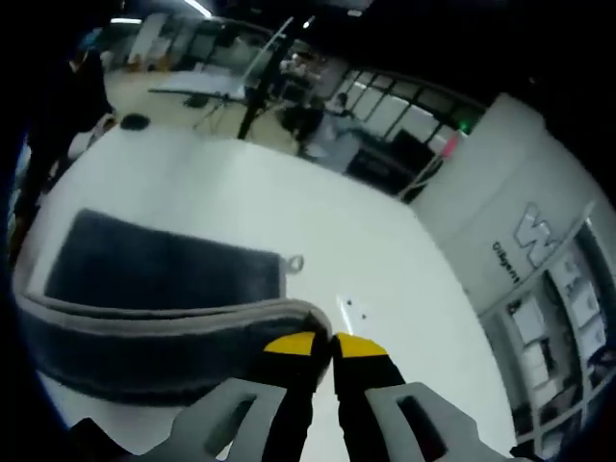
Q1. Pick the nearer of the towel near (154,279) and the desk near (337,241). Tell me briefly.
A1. It's the towel.

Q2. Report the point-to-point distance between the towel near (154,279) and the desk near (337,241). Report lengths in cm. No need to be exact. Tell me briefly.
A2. They're about 33 cm apart.

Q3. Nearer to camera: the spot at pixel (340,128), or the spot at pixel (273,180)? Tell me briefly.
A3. That would be the spot at pixel (273,180).

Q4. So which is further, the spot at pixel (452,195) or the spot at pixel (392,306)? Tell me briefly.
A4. It would be the spot at pixel (452,195).

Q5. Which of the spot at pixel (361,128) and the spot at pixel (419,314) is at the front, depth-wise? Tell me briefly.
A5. It looks like the spot at pixel (419,314) is nearer.

